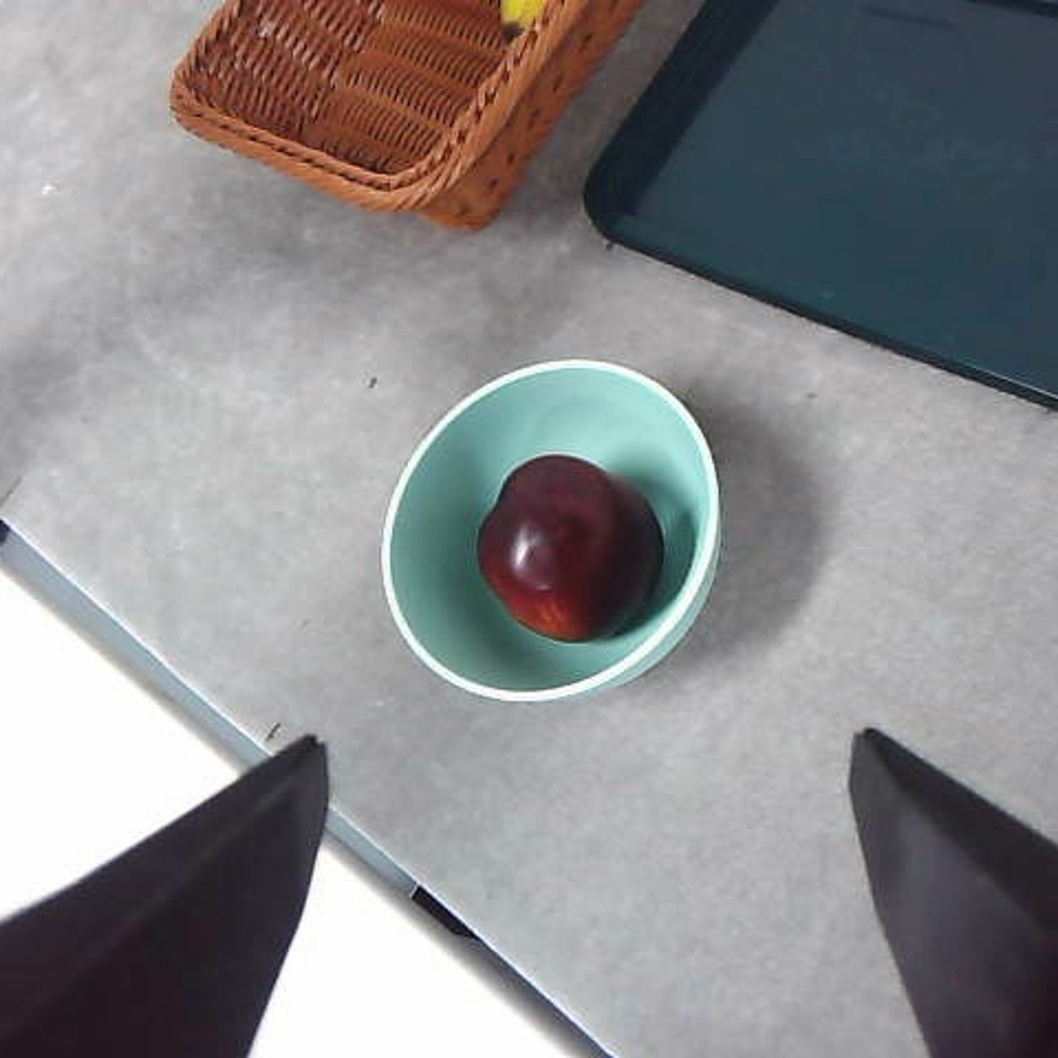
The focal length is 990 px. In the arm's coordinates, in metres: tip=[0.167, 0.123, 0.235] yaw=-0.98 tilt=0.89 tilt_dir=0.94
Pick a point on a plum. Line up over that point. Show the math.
Plum: pixel (569, 545)
Where the gripper would land: (860, 908)
Gap right in the image ≈ -0.071 m
Gap up in the image ≈ 0.106 m
Image right, in the arm's axes = (cos(yaw), sin(yaw)) = (cos(-0.98), sin(-0.98)) = (0.557, -0.830)
Image up, in the arm's axes = (-sin(yaw), cos(yaw)) = (0.830, 0.557)
Move = gap right × image right + gap up × image up = -0.071 × (0.557, -0.830) + 0.106 × (0.830, 0.557) = (0.048, 0.118) m
New position = tip + move = (0.167, 0.123) + (0.048, 0.118) = (0.215, 0.241) m
Distance to move = √(0.048² + 0.118²) = 0.127 m
Lined up to begin with (within 0.02 m)? 0.127 ≥ 0.02, so no
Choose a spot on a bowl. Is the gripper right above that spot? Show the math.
Bowl: pixel (444, 497)
Where the gripper would land: (860, 908)
Gap right in the image ≈ -0.132 m
Gap up in the image ≈ 0.145 m
Image right, in the arm's axes = (cos(yaw), sin(yaw)) = (cos(-0.98), sin(-0.98)) = (0.557, -0.830)
Image up, in the arm's axes = (-sin(yaw), cos(yaw)) = (0.830, 0.557)
Move = gap right × image right + gap up × image up = -0.132 × (0.557, -0.830) + 0.145 × (0.830, 0.557) = (0.047, 0.190) m
New position = tip + move = (0.167, 0.123) + (0.047, 0.190) = (0.214, 0.313) m
Distance to move = √(0.047² + 0.190²) = 0.196 m
Lined up (within 0.02 m)? 0.196 ≥ 0.02, so no
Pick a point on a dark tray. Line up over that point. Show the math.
Dark tray: pixel (968, 199)
Where the gripper would land: (860, 908)
Gap right in the image ≈ 0.068 m
Gap up in the image ≈ 0.245 m
Image right, in the arm's axes = (cos(yaw), sin(yaw)) = (cos(-0.98), sin(-0.98)) = (0.557, -0.830)
Image up, in the arm's axes = (-sin(yaw), cos(yaw)) = (0.830, 0.557)
Move = gap right × image right + gap up × image up = 0.068 × (0.557, -0.830) + 0.245 × (0.830, 0.557) = (0.241, 0.080) m
New position = tip + move = (0.167, 0.123) + (0.241, 0.080) = (0.408, 0.203) m
Distance to move = √(0.241² + 0.080²) = 0.254 m
Lined up to begin with (within 0.02 m)? 0.254 ≥ 0.02, so no
